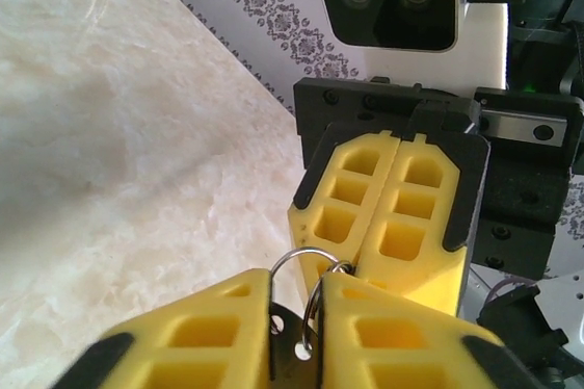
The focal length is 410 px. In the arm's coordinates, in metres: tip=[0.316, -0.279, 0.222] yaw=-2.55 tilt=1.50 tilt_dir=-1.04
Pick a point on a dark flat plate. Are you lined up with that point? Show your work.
Dark flat plate: at (286, 337)
Spot straight below the gripper: below the picture
Offset right in the picture ≈ 0.006 m
Offset up in the picture ≈ -0.004 m
Picture right, in the arm's axes = (cos(yaw), sin(yaw)) = (cos(-2.55), sin(-2.55)) = (-0.830, -0.558)
Picture up, in the arm's axes = (-sin(yaw), cos(yaw)) = (0.558, -0.830)
Move = offset right × picture right + offset up × picture up = 0.006 × (-0.830, -0.558) + (-0.004) × (0.558, -0.830) = (-0.007, 0.000) m
Goal = tip + move = (0.316, -0.279) + (-0.007, 0.000) = (0.309, -0.279) m
Length of the move = √((-0.007)² + 0.000²) = 0.007 m
Lined up (within 0.02 m)? 0.007 < 0.02, so yes
